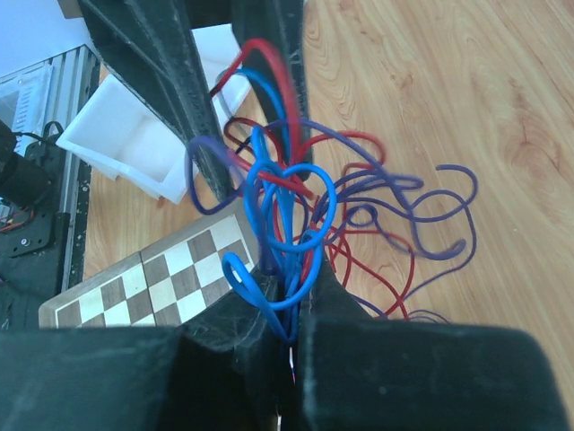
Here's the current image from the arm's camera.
Which is farther out, the spot at column 231, row 232 or the spot at column 354, row 37? The spot at column 354, row 37.
What is the distance between the spot at column 363, row 312 and the spot at column 363, row 92, measured point to point? 17.6 inches.
What's the length of the vector from the spot at column 339, row 112 to the spot at column 565, row 119? 9.8 inches.
Tell me the distance between the camera and the spot at column 363, row 92. 19.2 inches.
Does the camera see the spot at column 363, row 312 from a shorter distance than the spot at column 302, row 162? Yes.
whether the spot at column 339, row 112 is farther from the viewer than the spot at column 565, row 119 Yes.
